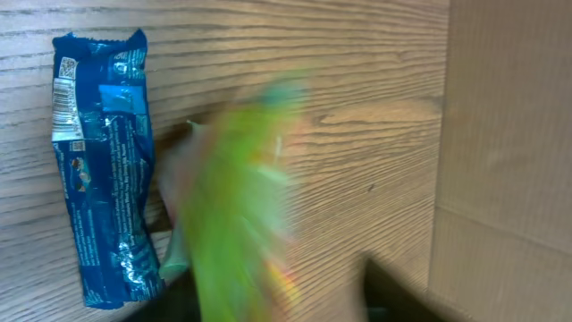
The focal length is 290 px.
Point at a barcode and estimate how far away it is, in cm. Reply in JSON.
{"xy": [66, 131], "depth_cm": 17.0}
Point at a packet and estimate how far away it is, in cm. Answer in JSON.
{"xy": [102, 137], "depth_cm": 17.6}
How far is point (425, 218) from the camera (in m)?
0.489
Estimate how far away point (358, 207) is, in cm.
37.9
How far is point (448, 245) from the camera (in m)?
0.499
